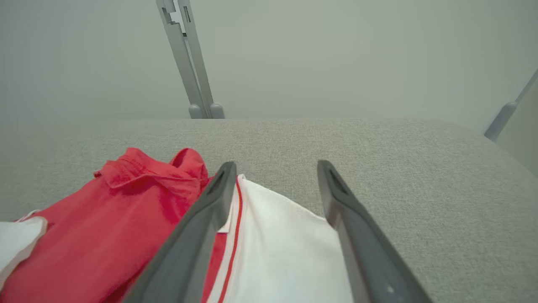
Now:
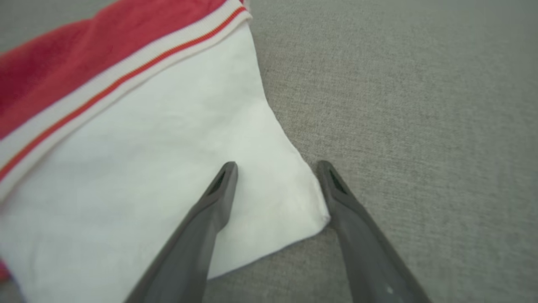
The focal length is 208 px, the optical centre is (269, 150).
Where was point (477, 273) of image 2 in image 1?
out of view
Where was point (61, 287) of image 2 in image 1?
out of view
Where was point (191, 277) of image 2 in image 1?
on the gripper
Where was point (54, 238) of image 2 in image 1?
out of view
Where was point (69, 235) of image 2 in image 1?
out of view
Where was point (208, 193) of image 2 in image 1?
on the gripper
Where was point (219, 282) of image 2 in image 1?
out of view
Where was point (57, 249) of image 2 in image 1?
out of view
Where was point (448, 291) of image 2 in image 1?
out of view
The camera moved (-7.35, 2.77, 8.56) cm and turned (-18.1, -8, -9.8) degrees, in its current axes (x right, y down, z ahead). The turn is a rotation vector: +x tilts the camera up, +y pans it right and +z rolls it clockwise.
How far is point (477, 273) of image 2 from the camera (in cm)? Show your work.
Match in image 1: out of view, so can't triangulate
Estimated depth ≈ 7.6 cm
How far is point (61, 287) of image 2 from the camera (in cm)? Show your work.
Match in image 1: out of view, so can't triangulate
Estimated depth ≈ 7.9 cm
